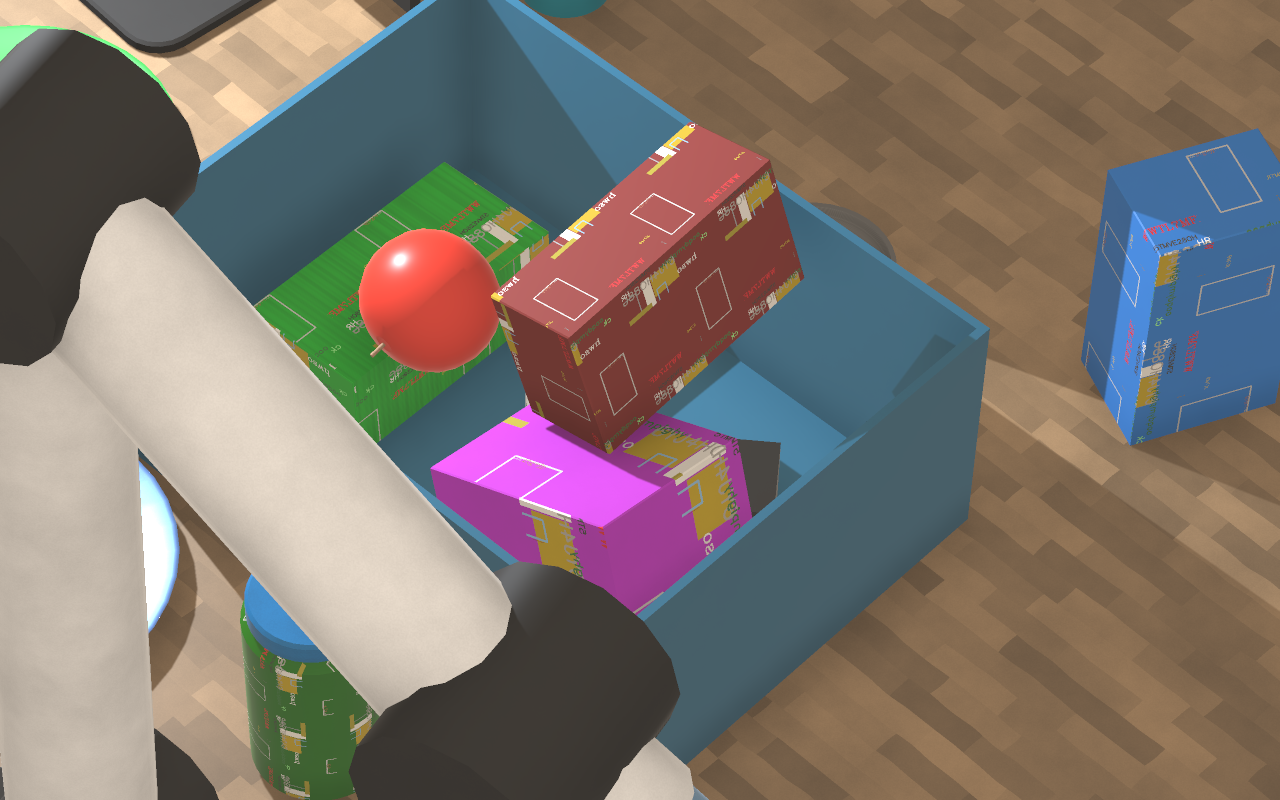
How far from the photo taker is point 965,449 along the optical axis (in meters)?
2.601

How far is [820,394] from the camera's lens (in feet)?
8.820

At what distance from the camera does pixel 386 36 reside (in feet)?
8.741

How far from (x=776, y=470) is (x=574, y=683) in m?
0.783

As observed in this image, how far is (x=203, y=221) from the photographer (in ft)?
8.614

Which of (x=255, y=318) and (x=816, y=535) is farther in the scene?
(x=816, y=535)

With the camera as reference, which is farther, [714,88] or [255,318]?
[714,88]

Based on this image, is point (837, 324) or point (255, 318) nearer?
point (255, 318)

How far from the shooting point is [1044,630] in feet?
8.572

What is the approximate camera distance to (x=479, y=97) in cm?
277.0

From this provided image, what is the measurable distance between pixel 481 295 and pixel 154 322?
74.7 cm

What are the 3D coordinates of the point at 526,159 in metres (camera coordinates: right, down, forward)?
(-0.068, -0.145, 2.773)

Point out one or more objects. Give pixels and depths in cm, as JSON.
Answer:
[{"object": "box", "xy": [649, 286], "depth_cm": 248.8}]

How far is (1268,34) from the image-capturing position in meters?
2.914

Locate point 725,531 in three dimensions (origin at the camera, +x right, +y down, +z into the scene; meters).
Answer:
(0.047, 0.072, 2.521)

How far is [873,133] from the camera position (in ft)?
9.363

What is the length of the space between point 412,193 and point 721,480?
327mm

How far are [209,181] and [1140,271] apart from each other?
1.733 feet
